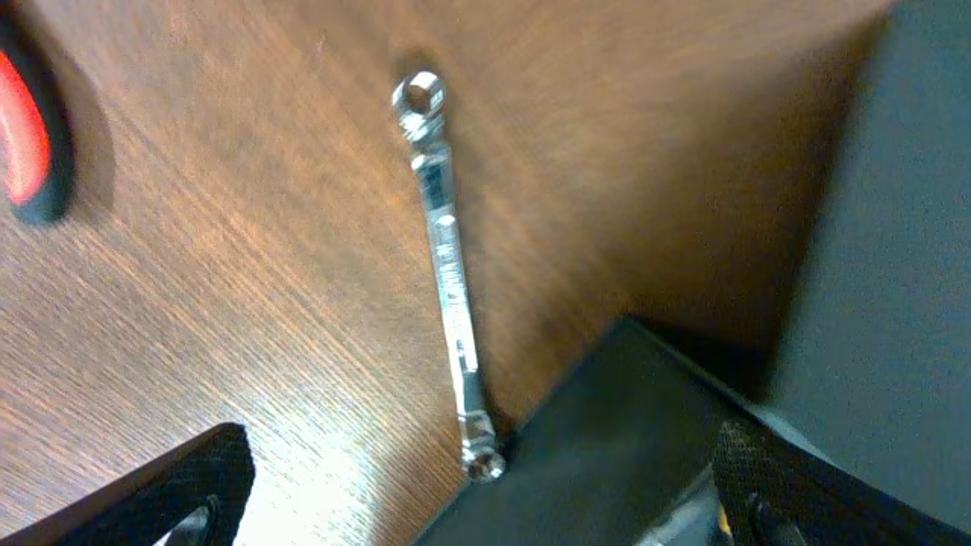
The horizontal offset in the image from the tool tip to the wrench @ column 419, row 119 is 2.3 centimetres left.
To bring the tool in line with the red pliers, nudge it left.
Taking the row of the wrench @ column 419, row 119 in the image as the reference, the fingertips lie below it.
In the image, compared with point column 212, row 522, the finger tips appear higher.
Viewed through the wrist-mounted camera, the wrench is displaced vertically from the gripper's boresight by 4.5 centimetres up.
